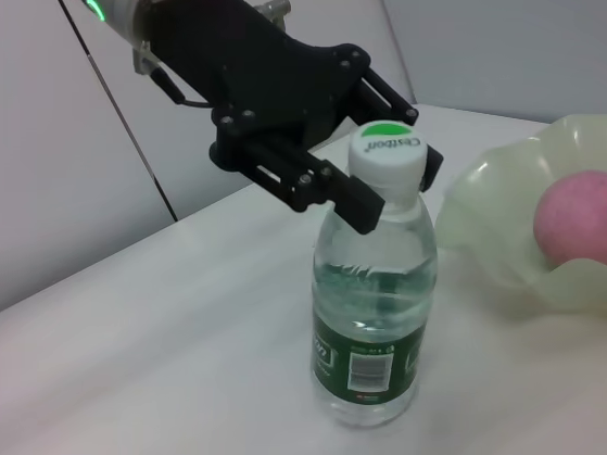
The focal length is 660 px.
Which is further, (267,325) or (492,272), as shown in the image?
(267,325)

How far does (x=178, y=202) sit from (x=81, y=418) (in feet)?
1.255

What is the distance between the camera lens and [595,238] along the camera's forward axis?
38.3 cm

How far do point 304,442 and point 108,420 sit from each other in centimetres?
17.4

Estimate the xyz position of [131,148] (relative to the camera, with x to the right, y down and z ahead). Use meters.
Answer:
(-0.205, -0.095, 0.799)

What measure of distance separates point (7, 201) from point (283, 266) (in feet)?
1.197

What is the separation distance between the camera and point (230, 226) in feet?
2.390

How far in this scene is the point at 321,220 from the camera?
64.8cm

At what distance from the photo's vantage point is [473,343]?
0.400 m

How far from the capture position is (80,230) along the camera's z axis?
2.618 ft

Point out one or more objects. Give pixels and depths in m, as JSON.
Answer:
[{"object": "pink peach", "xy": [589, 217], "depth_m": 0.385}]

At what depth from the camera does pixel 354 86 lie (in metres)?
0.308

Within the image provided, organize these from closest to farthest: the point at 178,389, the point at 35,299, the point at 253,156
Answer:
the point at 253,156, the point at 178,389, the point at 35,299

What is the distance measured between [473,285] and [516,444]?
149 millimetres

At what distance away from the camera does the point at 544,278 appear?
1.137 ft

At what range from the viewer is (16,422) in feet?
1.731

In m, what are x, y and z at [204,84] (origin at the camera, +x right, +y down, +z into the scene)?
(-0.045, -0.065, 0.301)

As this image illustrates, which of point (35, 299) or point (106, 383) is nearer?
point (106, 383)
